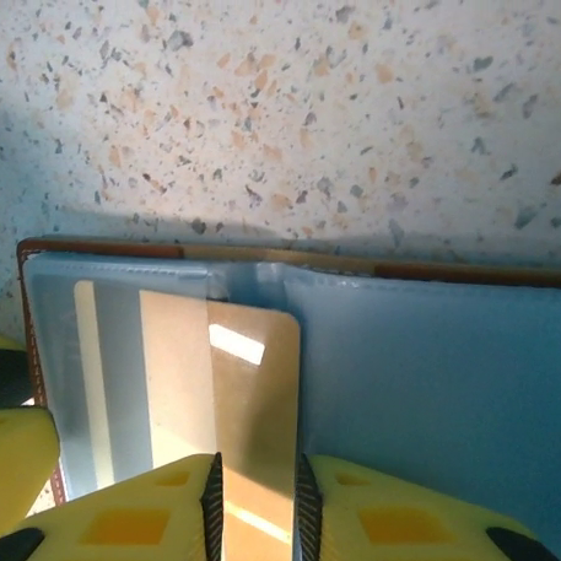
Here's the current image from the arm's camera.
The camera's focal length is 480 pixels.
Query: what's the forward distance to the gold credit card at pixel (252, 405) from the fingertips along the gripper's axis
I need it in millimetres. Return JSON.
Result: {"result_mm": 7}
Query: Could you tell me the side and height adjustment to line the gripper up with the gold credit card at pixel (252, 405)? I need it in millimetres. Return JSON. Use signs: + is left and down.
Result: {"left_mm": 2, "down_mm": -12}
Query: distance camera the grey-blue inner pocket at pixel (448, 393)
I need it in millimetres. Return JSON.
Result: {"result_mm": 76}
Query: Report the horizontal and vertical correction that brings the gripper in line with the grey-blue inner pocket at pixel (448, 393). I need it in millimetres. Return JSON. Positive means left and down.
Result: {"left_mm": -29, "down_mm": -25}
